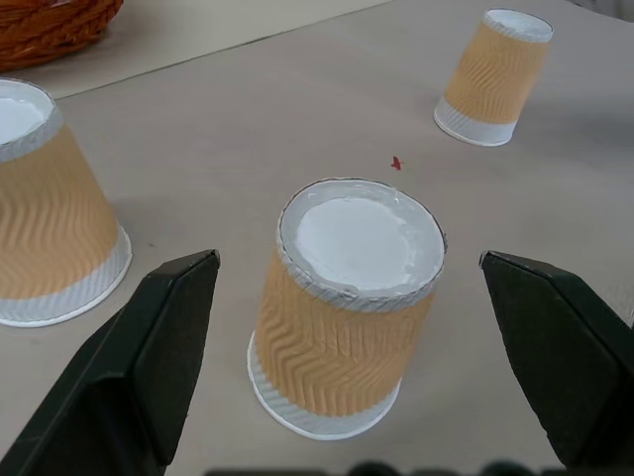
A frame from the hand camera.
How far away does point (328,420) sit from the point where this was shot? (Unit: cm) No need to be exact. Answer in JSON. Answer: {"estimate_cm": 15}
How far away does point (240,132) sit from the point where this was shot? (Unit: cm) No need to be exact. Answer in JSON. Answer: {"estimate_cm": 29}
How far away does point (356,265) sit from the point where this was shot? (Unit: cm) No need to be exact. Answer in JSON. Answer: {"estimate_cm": 11}
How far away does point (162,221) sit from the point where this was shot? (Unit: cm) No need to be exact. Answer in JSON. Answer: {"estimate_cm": 22}
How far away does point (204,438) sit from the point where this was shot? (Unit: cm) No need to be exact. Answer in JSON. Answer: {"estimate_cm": 15}
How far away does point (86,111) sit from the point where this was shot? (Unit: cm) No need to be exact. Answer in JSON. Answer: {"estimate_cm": 28}
